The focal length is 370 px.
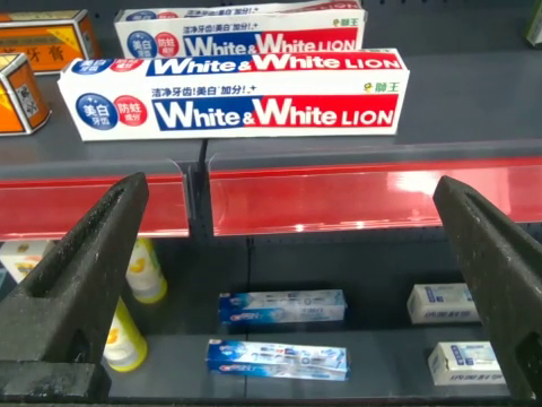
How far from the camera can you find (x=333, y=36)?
31.4 centimetres

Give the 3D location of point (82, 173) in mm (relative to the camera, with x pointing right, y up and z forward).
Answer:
(-114, 18, 221)

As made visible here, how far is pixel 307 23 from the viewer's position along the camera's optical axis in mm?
306

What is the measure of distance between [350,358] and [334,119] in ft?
1.46

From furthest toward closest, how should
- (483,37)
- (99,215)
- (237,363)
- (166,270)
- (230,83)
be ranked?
(166,270) > (237,363) > (483,37) > (230,83) > (99,215)

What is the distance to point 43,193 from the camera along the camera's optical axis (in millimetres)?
222

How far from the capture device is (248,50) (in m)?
0.32

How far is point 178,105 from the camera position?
0.747 feet

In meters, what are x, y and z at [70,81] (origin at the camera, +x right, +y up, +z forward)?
(-0.121, 0.073, 0.219)

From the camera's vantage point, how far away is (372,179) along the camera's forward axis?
0.745 feet

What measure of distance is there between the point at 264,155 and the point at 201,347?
1.454 feet

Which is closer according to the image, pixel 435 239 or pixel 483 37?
pixel 483 37

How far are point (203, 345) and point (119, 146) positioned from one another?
1.400 feet

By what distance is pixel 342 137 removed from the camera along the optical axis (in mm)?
240

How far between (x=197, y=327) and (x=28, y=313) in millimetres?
555

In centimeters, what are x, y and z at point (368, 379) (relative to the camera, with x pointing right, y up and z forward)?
(14.5, -26.0, 54.3)

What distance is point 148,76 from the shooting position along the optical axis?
0.713 ft

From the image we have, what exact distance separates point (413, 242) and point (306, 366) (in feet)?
1.08

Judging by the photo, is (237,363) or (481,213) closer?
(481,213)

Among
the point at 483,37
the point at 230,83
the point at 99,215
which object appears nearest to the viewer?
the point at 99,215

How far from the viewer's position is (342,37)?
315 millimetres

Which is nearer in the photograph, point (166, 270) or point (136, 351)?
point (136, 351)

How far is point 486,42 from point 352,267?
42.2 centimetres
